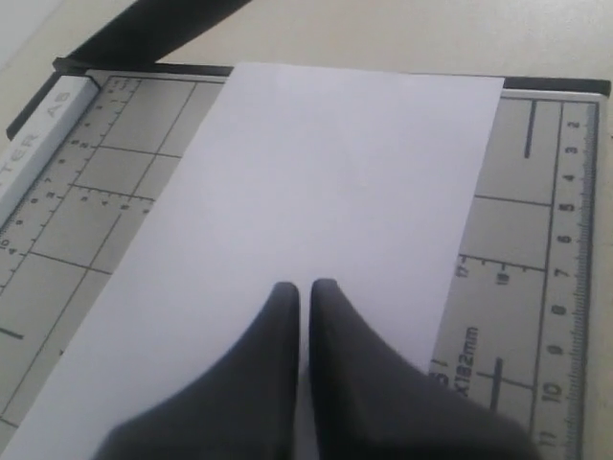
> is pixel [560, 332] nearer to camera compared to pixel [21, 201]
yep
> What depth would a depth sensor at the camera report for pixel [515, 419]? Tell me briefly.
The camera depth at pixel [515, 419] is 10.6 centimetres.
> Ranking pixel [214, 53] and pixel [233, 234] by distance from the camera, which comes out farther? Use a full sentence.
From the camera's viewpoint, the farther of pixel [214, 53] and pixel [233, 234] is pixel [214, 53].
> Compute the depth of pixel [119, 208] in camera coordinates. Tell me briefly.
Pixel [119, 208] sits 17.7 centimetres from the camera.
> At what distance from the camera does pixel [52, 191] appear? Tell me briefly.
Along the camera's viewing axis, pixel [52, 191] is 19.1 centimetres out.
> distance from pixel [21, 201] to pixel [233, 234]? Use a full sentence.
The segment joining pixel [21, 201] and pixel [233, 234] has a length of 9.7 centimetres.
